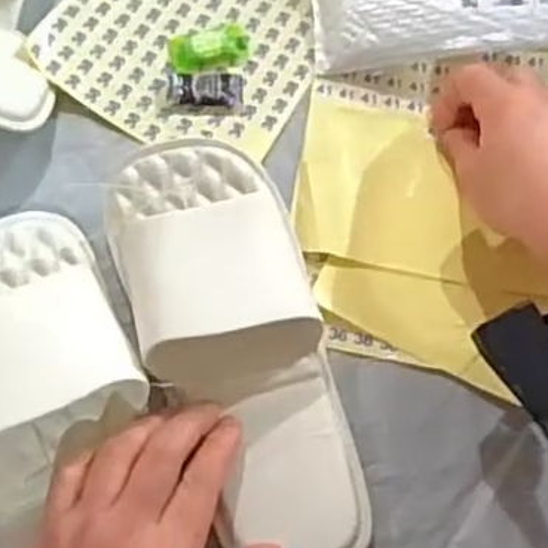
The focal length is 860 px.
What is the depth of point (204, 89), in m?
0.514
